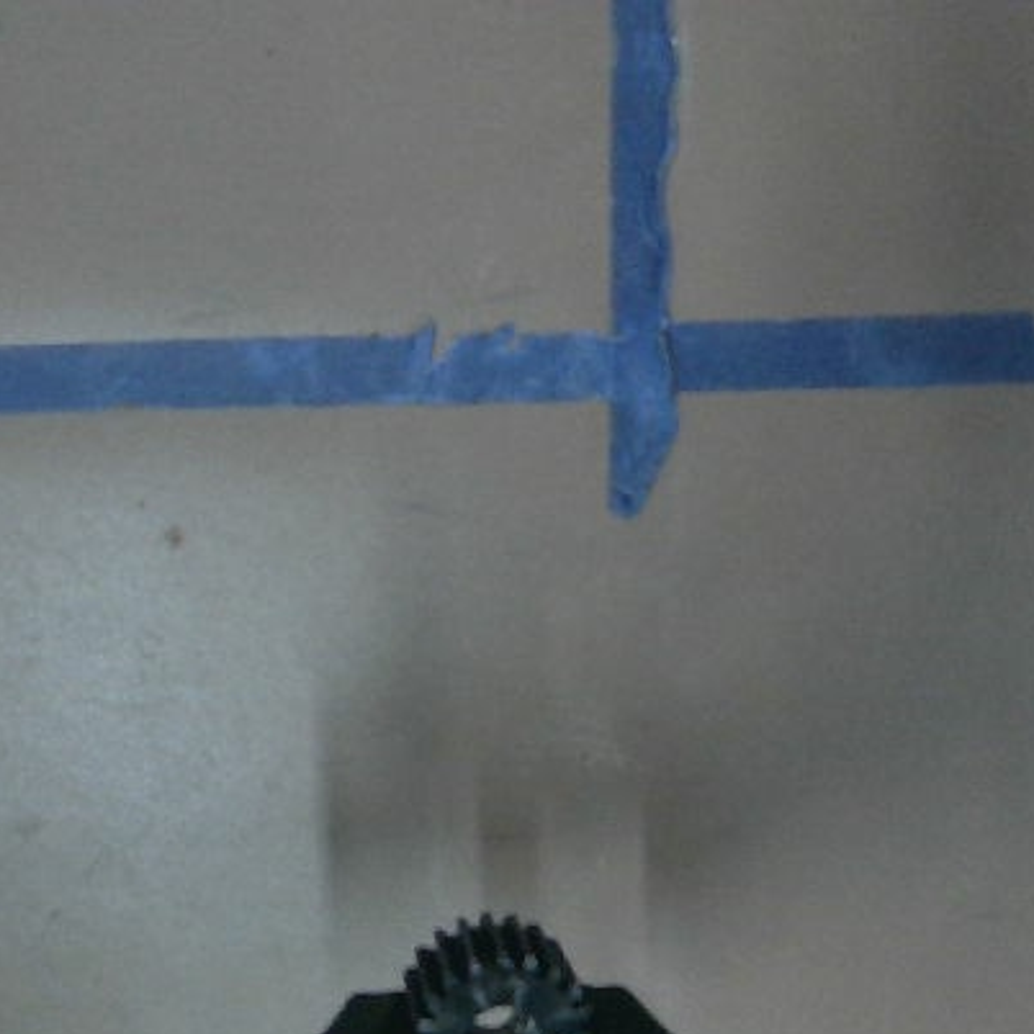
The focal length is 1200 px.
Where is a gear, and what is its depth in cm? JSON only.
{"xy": [497, 1001], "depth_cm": 13.9}
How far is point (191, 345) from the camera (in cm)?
17.7
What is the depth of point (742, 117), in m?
0.17
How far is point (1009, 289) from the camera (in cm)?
16.9
